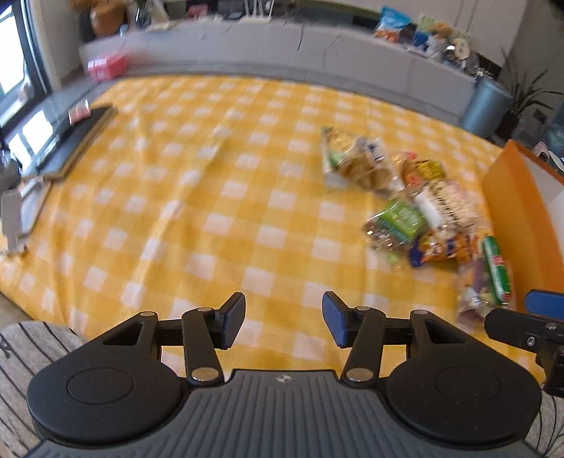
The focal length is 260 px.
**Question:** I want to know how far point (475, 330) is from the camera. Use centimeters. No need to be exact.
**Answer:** It's roughly 24 centimeters from the lens.

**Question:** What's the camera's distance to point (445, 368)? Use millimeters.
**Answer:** About 55 millimeters from the camera.

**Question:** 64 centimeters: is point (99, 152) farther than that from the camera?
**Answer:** Nope

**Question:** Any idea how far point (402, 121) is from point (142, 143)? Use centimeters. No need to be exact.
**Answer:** The distance is about 49 centimeters.

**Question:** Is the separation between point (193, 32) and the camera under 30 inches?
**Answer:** Nope

